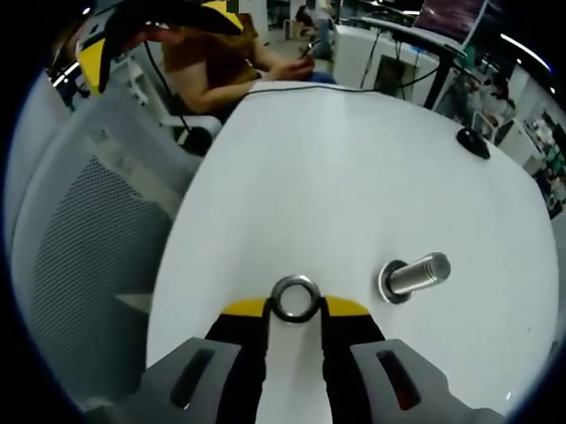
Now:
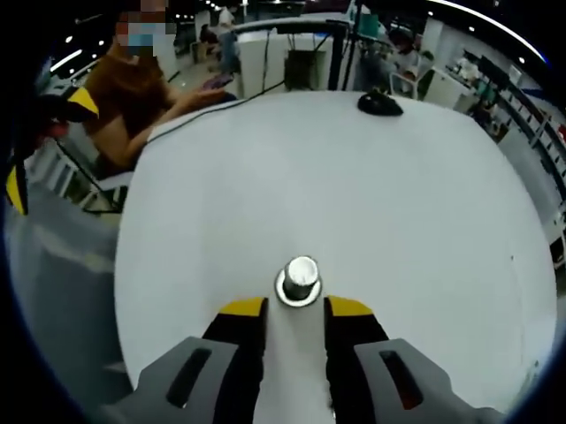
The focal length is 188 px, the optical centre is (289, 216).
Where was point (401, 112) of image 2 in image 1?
[488, 157]
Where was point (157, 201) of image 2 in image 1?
[257, 152]
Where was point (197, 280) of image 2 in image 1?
[290, 246]
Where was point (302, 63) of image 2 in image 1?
[396, 72]
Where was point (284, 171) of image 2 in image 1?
[395, 172]
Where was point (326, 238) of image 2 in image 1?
[420, 248]
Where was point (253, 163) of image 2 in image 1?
[367, 153]
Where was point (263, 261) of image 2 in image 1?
[365, 249]
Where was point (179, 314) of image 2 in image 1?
[255, 276]
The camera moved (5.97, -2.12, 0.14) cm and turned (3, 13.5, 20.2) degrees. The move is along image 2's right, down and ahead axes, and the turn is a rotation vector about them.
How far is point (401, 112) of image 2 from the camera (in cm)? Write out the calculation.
Match in image 1: (488, 157)
Lens distortion: too large to triangulate
Depth by eye ≈ 30.2 cm
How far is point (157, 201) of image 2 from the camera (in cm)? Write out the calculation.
Match in image 1: (257, 152)
Lens distortion: too large to triangulate
Depth by eye ≈ 19.7 cm
